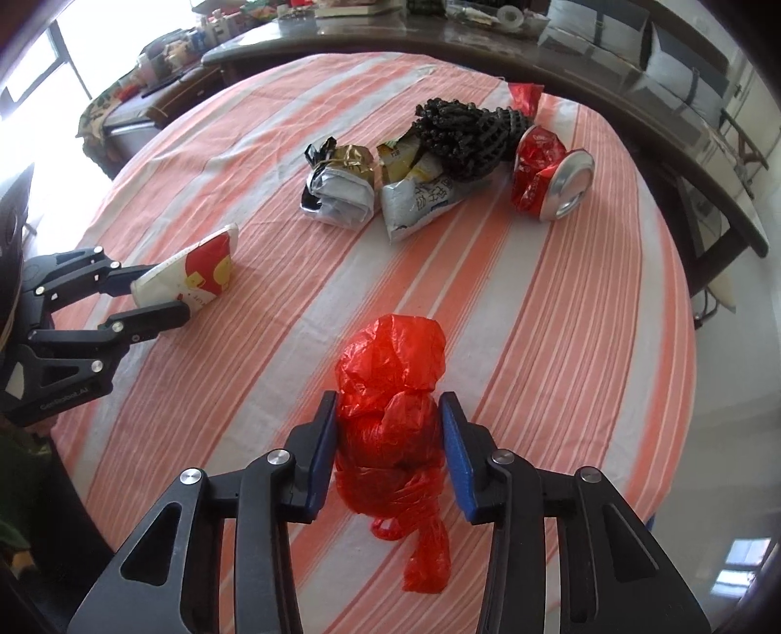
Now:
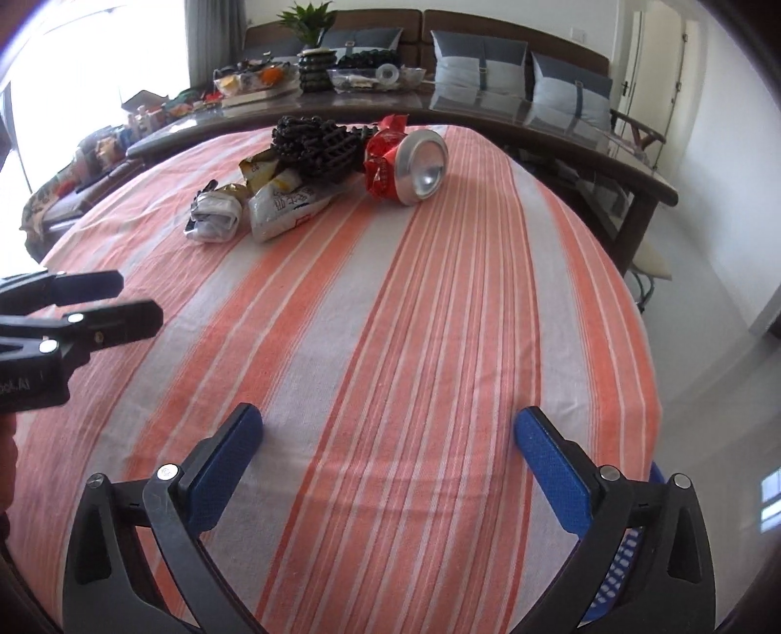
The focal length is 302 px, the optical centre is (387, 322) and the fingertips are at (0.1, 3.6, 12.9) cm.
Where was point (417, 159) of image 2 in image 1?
[570, 186]
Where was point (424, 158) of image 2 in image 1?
[576, 185]
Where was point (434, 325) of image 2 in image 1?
[546, 384]
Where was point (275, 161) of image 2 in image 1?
[416, 144]
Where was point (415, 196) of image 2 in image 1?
[554, 216]
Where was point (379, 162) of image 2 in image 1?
[531, 176]
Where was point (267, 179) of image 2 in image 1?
[408, 168]
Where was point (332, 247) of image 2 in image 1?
[469, 263]
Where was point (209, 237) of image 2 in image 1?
[334, 223]
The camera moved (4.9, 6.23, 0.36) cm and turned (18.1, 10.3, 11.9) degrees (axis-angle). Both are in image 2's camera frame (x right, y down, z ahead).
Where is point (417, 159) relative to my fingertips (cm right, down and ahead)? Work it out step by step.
In image 1: (570, 186)
Lens distortion: too large to triangulate
Estimated depth ≈ 19.0 cm
Right of the camera ≈ 2.1 cm
Down from the camera ≈ -11.5 cm
From the fingertips = (right, down, depth) - fingertips = (2.1, -11.5, 19.0) - (0.1, 3.6, 12.9) = (2.0, -15.1, 6.1) cm
Between the fingers? no
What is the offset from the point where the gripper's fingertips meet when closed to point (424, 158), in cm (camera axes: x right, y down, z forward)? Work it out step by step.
In image 1: (576, 185)
Lens distortion: too large to triangulate
Estimated depth ≈ 19.4 cm
Right of the camera ≈ 2.6 cm
Down from the camera ≈ -11.9 cm
From the fingertips = (right, down, depth) - fingertips = (2.6, -11.9, 19.4) - (0.1, 3.6, 12.9) = (2.5, -15.5, 6.5) cm
Between the fingers? no
